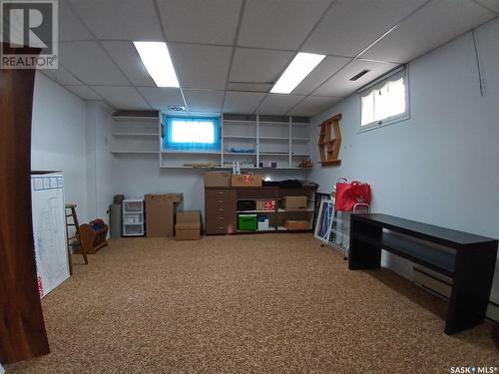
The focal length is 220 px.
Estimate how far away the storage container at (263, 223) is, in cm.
471.9
